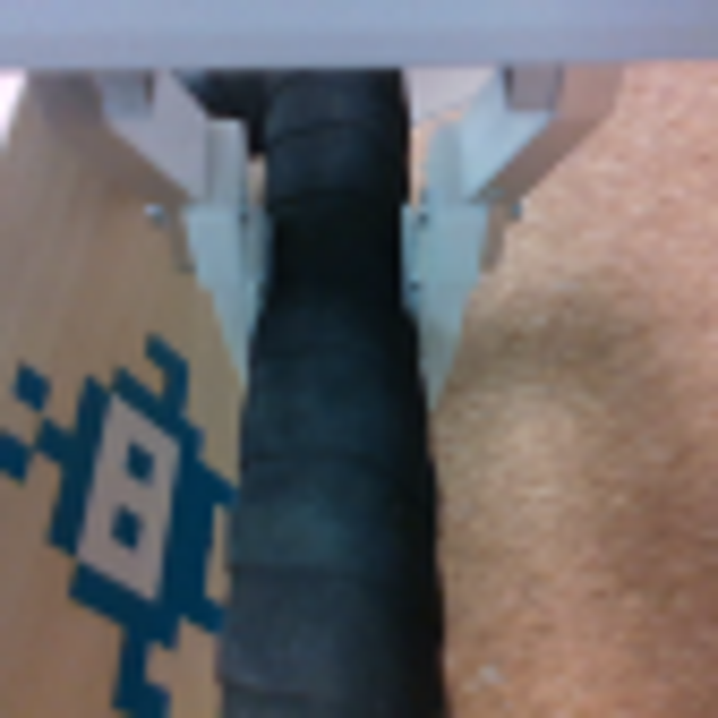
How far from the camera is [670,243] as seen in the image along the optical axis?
0.325 m

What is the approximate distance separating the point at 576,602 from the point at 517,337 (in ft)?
0.343

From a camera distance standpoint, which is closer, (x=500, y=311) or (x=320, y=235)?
(x=320, y=235)

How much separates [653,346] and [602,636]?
100 mm

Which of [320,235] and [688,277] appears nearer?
[320,235]

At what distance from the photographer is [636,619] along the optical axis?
258 mm

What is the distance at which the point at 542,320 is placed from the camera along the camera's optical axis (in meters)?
0.334

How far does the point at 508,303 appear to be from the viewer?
34.6cm

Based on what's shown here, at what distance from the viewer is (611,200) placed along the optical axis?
1.147 ft

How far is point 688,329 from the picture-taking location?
0.991 feet

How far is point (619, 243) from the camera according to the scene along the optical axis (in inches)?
13.23

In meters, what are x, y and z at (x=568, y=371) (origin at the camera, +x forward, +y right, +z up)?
(0.316, 0.070, -0.004)

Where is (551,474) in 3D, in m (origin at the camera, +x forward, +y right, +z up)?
(0.296, 0.060, -0.038)

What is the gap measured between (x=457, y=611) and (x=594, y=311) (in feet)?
0.385

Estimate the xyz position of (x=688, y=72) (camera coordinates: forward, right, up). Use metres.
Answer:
(0.367, 0.129, 0.117)

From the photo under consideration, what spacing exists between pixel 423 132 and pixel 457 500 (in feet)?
0.663

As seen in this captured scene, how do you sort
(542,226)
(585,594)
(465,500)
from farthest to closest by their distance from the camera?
(542,226)
(465,500)
(585,594)

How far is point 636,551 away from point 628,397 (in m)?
0.054

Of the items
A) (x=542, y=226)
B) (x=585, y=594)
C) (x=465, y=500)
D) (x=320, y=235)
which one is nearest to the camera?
(x=320, y=235)

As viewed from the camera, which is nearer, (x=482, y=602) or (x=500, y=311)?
(x=482, y=602)

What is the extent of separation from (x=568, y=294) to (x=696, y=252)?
0.046 meters

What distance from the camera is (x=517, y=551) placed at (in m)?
0.287

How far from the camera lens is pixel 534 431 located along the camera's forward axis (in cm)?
30.8
